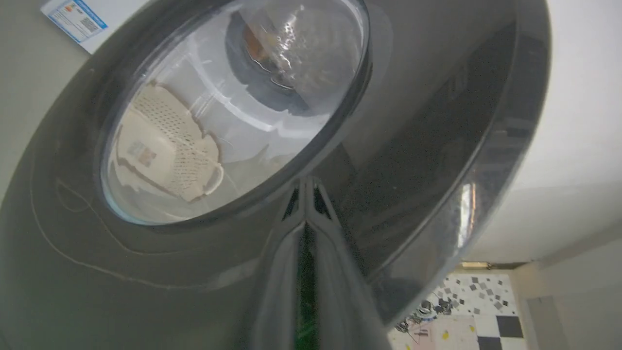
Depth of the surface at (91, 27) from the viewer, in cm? The camera is separated from the surface at (91, 27) by 49.5 cm.
